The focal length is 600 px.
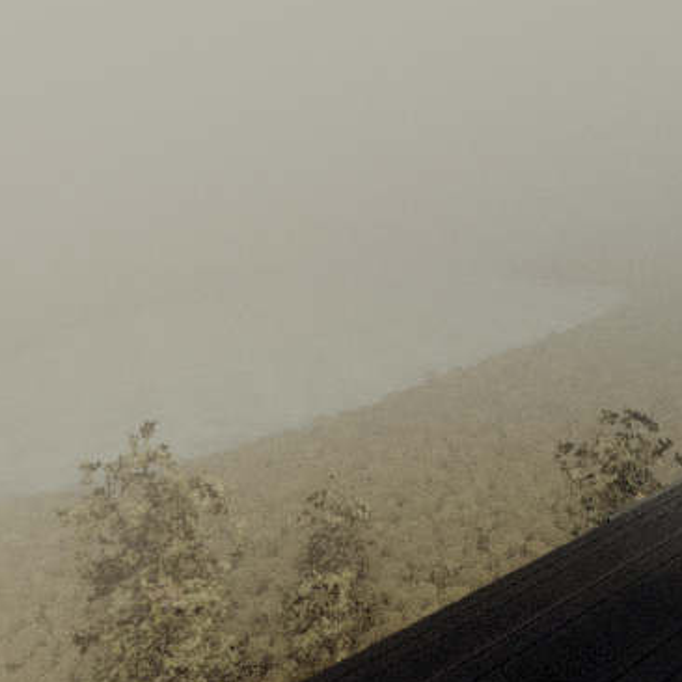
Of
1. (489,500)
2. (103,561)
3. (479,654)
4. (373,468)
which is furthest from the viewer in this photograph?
(373,468)

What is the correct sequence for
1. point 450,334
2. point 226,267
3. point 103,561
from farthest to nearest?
point 226,267 > point 450,334 > point 103,561

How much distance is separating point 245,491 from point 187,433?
8.38 m

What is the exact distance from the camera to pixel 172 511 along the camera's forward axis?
40.1ft

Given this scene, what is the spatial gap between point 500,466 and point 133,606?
43.5 ft

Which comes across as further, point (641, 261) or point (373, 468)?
point (641, 261)

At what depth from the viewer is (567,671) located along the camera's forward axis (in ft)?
20.3

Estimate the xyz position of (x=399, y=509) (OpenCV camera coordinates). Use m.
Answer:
(2.02, 5.54, 19.55)

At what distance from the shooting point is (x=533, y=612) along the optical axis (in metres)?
7.18

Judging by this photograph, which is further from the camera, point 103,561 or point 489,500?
point 489,500

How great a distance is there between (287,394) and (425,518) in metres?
15.8

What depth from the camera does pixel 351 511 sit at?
1504 centimetres

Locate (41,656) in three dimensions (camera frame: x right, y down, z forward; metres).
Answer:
(-7.03, 7.57, 15.46)

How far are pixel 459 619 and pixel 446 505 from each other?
461 inches

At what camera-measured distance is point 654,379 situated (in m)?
27.9

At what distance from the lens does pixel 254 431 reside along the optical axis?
92.7ft

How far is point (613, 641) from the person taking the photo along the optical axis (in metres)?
6.46

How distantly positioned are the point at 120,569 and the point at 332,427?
44.5ft

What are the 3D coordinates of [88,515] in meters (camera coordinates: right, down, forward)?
(-5.00, 3.52, 12.89)
